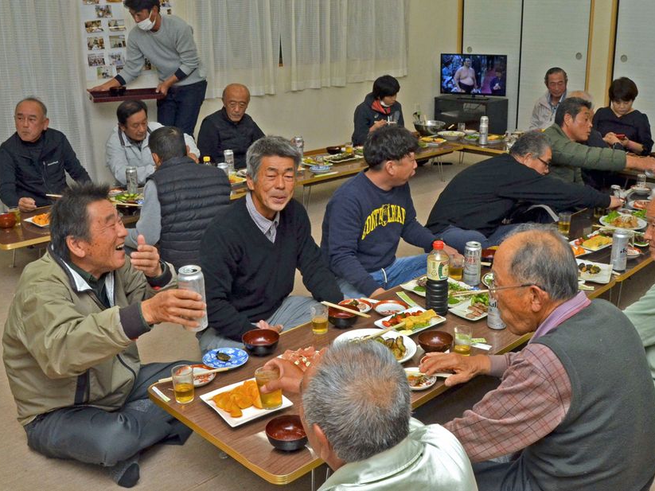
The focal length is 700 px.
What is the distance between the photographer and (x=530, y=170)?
464cm

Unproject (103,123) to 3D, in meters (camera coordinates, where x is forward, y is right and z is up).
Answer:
(7.32, -2.34, 1.27)

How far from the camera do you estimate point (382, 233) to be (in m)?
4.18

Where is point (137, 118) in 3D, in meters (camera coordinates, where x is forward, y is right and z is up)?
(5.79, -1.57, 1.05)

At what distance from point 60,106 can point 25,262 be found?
192 cm

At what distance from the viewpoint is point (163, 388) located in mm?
2608

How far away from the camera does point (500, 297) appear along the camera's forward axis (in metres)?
2.26

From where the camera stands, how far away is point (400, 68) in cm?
993

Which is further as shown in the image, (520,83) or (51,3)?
(520,83)

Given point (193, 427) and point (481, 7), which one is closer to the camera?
point (193, 427)

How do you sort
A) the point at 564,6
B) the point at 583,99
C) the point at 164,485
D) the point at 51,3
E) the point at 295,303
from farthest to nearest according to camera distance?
1. the point at 564,6
2. the point at 51,3
3. the point at 583,99
4. the point at 295,303
5. the point at 164,485

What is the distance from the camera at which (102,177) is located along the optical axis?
7.36 metres

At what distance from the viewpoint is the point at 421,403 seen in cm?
251

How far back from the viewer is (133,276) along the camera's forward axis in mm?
3201

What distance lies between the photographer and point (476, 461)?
2238 millimetres

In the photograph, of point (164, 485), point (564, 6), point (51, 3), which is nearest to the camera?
point (164, 485)

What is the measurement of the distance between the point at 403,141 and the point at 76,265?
6.34ft

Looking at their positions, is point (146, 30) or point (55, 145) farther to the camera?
point (146, 30)

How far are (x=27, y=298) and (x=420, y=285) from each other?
1772 millimetres

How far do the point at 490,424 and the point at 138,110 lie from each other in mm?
4488

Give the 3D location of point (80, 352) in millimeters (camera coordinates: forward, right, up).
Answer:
(2550, -895, -390)

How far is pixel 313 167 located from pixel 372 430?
190 inches

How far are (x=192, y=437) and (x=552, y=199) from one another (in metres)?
2.77
